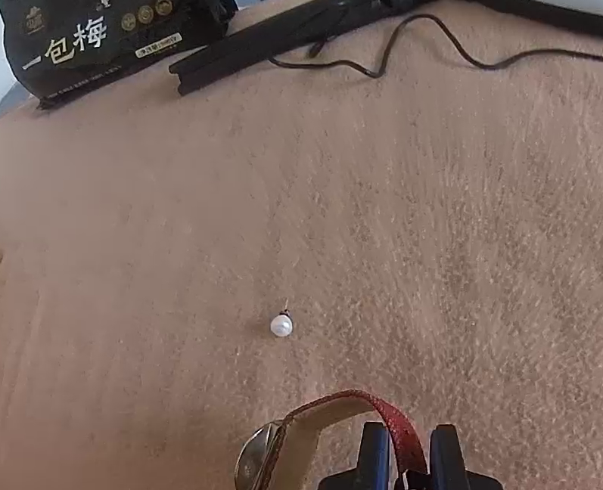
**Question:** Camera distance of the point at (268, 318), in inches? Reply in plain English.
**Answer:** The depth of the point at (268, 318) is 7.9 in.

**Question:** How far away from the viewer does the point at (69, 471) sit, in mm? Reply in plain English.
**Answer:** The distance between the lens and the point at (69, 471) is 193 mm.

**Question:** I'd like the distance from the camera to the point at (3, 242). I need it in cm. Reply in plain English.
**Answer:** In camera coordinates, the point at (3, 242) has a depth of 33.9 cm.

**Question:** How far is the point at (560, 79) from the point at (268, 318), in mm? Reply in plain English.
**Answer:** The distance from the point at (560, 79) to the point at (268, 318) is 214 mm.

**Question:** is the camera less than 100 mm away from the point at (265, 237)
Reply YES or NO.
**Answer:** NO

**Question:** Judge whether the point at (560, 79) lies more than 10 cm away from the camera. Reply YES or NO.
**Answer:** YES

